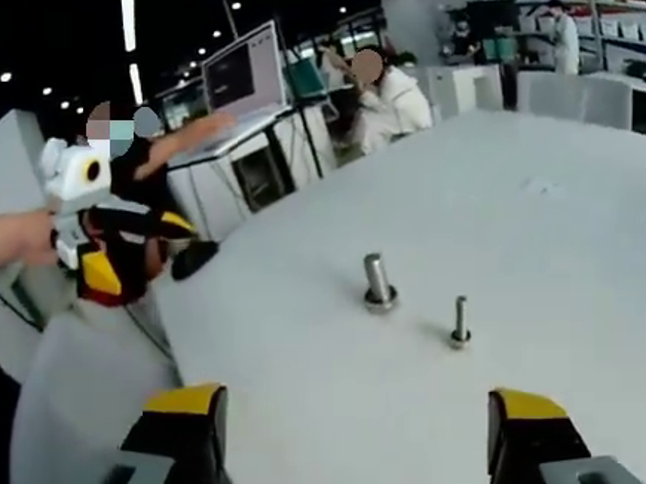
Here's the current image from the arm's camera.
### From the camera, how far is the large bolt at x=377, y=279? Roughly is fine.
Roughly 31 centimetres.

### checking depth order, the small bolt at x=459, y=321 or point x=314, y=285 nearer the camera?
It's the small bolt at x=459, y=321.

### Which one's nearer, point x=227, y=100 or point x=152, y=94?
point x=227, y=100

